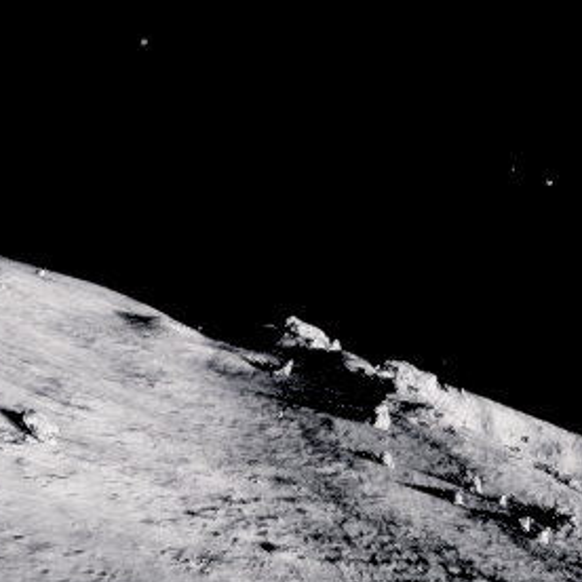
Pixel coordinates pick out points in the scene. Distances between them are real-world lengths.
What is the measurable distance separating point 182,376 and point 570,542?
1712 inches

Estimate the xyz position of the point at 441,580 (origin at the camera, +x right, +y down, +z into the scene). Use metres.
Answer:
(6.37, 12.49, 28.32)

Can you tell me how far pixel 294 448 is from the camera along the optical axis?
5850 cm

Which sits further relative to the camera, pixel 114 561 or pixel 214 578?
pixel 214 578

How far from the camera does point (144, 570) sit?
16.4m

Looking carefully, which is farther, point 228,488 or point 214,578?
point 228,488

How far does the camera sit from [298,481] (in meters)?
43.1

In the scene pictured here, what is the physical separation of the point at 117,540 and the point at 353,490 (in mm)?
32251

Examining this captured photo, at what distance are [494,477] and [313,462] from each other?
83.1 ft

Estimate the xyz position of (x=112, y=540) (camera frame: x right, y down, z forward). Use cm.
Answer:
(-480, 679, 1764)

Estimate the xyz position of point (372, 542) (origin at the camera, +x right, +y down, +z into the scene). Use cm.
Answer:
(379, 1209, 3147)

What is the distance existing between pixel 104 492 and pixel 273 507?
12016 mm

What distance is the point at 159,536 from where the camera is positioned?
19963 mm

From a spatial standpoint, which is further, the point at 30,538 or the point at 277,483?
the point at 277,483

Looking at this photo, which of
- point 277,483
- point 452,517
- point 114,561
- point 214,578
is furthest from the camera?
point 452,517

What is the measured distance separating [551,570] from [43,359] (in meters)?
36.7

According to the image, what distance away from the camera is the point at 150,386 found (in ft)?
210

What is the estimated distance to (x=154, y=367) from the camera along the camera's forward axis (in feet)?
247

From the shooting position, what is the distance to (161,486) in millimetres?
27032

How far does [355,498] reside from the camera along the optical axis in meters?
44.0

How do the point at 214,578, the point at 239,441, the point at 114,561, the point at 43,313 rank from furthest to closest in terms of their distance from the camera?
the point at 43,313, the point at 239,441, the point at 214,578, the point at 114,561

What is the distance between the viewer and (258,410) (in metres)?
70.9

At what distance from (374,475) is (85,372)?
84.0 ft
